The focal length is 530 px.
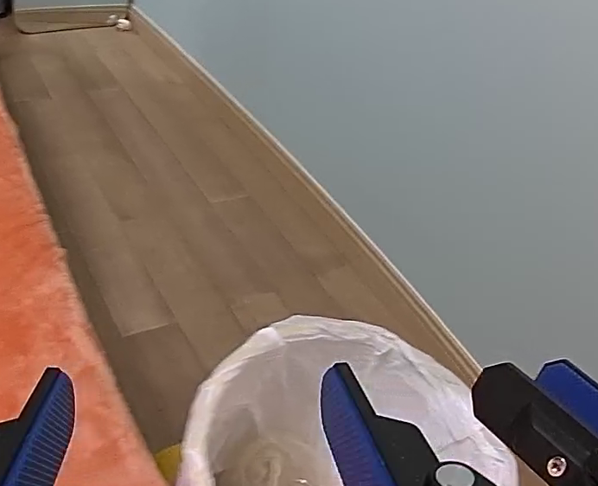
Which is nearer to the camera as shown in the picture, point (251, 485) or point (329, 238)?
point (251, 485)

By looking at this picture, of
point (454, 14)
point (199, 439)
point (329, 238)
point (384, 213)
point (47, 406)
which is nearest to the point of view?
point (47, 406)

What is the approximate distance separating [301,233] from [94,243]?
1.644ft

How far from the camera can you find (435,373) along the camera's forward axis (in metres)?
0.436

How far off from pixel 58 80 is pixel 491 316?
1.428 meters

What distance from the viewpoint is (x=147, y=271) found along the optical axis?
1.084m

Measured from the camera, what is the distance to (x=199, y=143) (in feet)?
4.842

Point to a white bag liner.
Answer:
(401, 357)

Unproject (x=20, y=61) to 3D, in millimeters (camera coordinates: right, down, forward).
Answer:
(-923, -624, 1549)

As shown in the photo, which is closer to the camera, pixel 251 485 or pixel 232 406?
pixel 232 406

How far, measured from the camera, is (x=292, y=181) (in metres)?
1.414

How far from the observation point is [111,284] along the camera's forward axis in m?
1.027

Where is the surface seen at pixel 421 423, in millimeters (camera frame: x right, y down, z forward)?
(112, 156, 443)

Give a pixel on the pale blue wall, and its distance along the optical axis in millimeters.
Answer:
(539,63), 839 millimeters

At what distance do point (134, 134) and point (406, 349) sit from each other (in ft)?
3.914

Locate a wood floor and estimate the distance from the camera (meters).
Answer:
(176, 193), 1.291 meters

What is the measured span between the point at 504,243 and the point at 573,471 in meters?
0.943

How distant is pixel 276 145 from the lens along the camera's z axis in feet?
4.787

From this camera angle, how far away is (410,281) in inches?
47.44

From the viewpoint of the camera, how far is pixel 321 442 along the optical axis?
512mm
